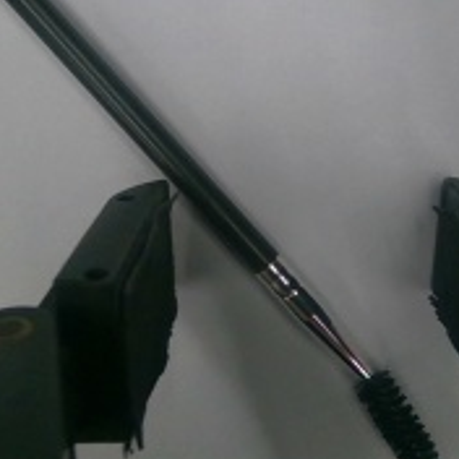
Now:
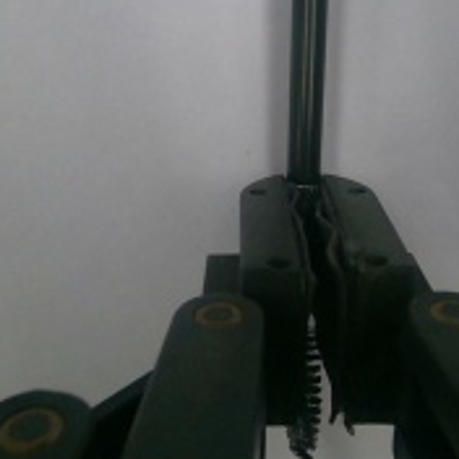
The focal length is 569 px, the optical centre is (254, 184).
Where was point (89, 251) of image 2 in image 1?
hidden
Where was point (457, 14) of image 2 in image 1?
[387, 50]
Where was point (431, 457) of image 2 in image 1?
on the gripper
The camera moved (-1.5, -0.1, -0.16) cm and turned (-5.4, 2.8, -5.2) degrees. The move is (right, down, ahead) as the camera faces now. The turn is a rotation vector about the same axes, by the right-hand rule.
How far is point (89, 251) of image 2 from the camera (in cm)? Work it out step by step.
Match in image 1: hidden, so can't triangulate
Depth by eye ≈ 11.7 cm
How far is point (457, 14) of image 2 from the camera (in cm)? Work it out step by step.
Match in image 1: (387, 50)
Lens distortion: small
Corrected for the turn = (387, 50) rotated by (5.4, -2.8, 5.2) degrees = (375, 6)
Shift in x = 375 - 457 = -82 px
Pixels from centre = 375 - 254 = 121 px
Depth = (focal length · move right - pixels from centre · move ahead) / shift = (569 · (-1.5) - 121 · (-0.16)) / (-82) = (-853.5 - (-19.36)) / (-82) = -834.14 / (-82) = 10.2 cm
